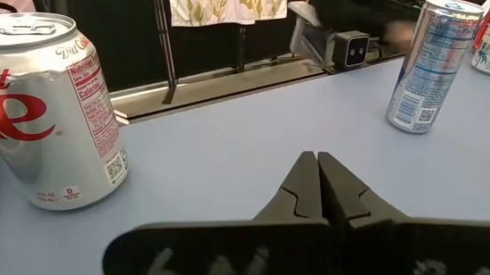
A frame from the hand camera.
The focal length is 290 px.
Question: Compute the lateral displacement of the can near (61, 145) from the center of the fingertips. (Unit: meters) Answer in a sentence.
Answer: The left/right displacement of the can near (61, 145) relative to the tool tip is 0.149 m left.

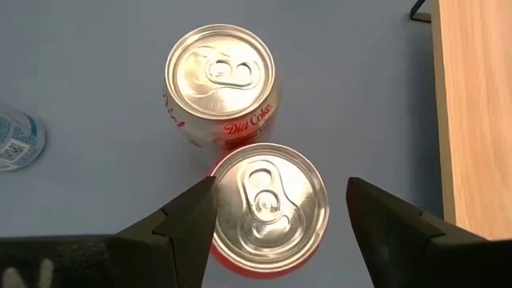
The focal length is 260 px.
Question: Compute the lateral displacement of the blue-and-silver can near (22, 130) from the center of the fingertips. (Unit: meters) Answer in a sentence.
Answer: The left/right displacement of the blue-and-silver can near (22, 130) relative to the tool tip is 0.204 m left.

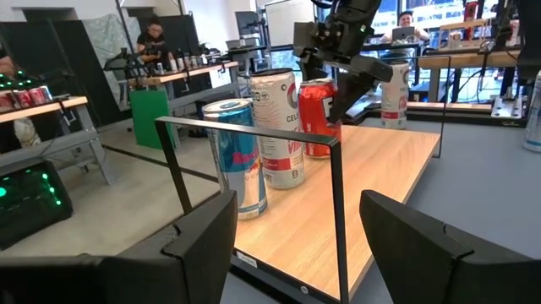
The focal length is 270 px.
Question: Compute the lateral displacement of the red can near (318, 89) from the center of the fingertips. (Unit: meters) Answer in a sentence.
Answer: The left/right displacement of the red can near (318, 89) relative to the tool tip is 0.059 m right.

